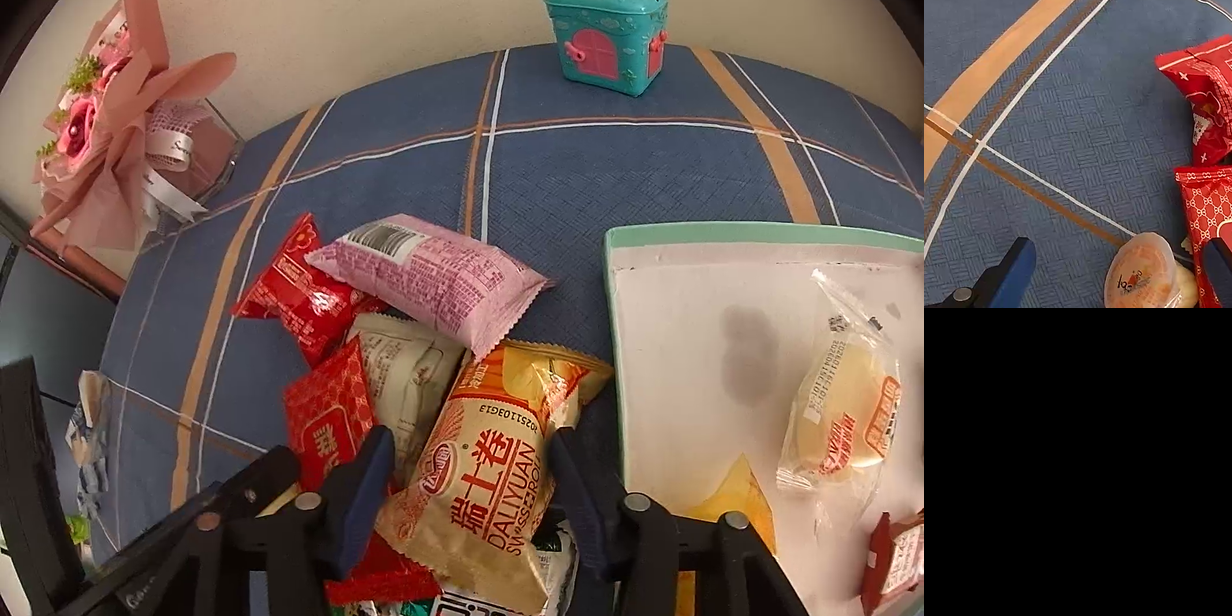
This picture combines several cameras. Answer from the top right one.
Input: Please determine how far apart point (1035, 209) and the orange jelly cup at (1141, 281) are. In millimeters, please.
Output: 63 mm
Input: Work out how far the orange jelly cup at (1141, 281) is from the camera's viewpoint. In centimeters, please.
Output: 9.6 cm
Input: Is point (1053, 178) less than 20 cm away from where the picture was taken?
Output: yes
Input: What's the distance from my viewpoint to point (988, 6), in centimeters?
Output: 17.8 cm
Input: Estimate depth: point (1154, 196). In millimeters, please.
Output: 138 mm
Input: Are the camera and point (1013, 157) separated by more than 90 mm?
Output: yes
